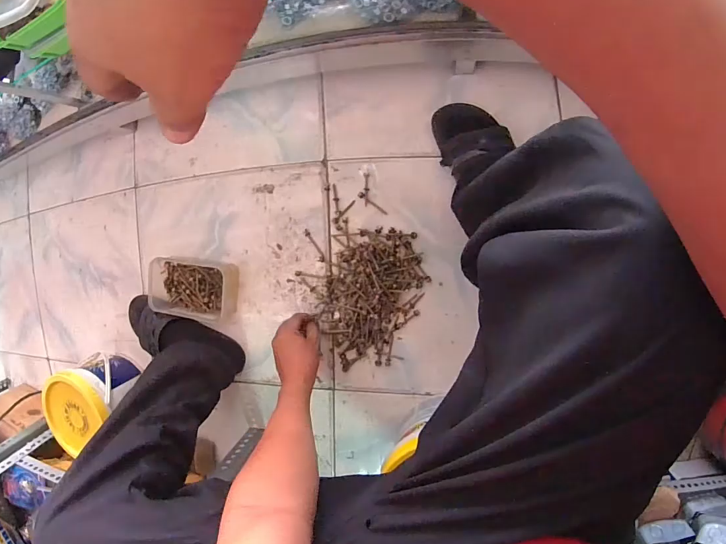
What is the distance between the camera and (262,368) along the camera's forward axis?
28.96 inches

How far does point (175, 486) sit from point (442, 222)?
542mm

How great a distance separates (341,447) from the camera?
726mm

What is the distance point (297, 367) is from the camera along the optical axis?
574mm

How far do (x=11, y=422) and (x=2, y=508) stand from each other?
0.876 feet

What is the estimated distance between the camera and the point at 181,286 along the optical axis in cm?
69.5

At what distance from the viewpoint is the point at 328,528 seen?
365 mm

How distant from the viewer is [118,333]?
0.778 metres

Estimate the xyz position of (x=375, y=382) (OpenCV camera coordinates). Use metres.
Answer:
(0.025, 0.193, 0.697)

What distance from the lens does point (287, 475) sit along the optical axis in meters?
0.370

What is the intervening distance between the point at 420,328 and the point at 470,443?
429mm

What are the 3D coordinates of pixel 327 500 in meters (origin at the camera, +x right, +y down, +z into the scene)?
(-0.036, 0.267, 0.421)

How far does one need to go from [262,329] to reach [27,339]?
0.783 m

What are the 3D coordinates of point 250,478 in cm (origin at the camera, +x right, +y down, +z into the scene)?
(-10.9, 20.7, 35.8)

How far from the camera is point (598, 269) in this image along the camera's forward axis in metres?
0.157

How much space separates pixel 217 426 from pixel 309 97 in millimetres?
701

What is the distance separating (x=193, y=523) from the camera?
0.321m
